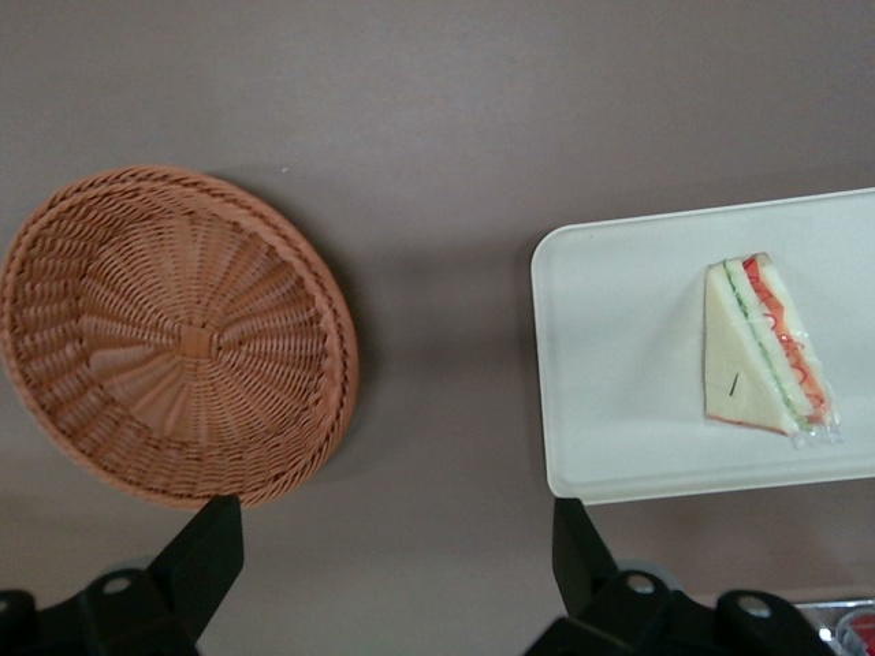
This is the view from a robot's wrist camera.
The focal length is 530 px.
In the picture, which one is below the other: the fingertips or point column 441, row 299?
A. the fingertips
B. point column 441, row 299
A. the fingertips
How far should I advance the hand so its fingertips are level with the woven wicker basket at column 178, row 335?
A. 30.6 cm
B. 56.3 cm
A. 30.6 cm
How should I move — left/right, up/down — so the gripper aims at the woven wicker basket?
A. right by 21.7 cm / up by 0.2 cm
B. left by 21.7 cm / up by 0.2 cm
B. left by 21.7 cm / up by 0.2 cm
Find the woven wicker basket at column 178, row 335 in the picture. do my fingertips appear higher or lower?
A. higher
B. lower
B. lower
